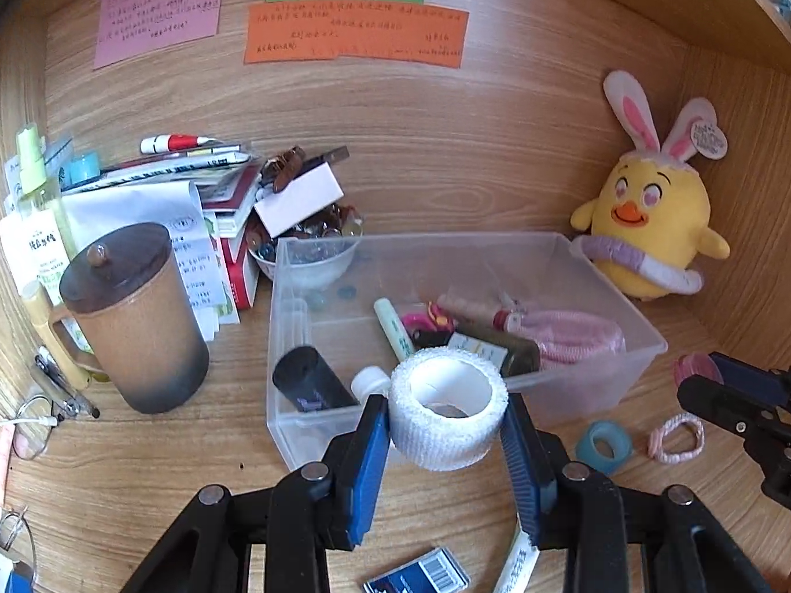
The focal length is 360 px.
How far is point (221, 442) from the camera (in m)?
0.19
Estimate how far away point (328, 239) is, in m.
0.26
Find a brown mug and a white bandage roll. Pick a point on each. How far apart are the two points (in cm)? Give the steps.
Brown mug: at (152, 302), depth ≈ 15.6 cm
White bandage roll: at (448, 396), depth ≈ 12.6 cm
Offset in the image plane ≈ 17.7 cm
Depth offset = 15.6 - 12.6 = 3.0 cm
Distance = √(offset in the image plane² + depth offset²) = √(17.7² + 3.0²) = 18.0 cm
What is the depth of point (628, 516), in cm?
6.2
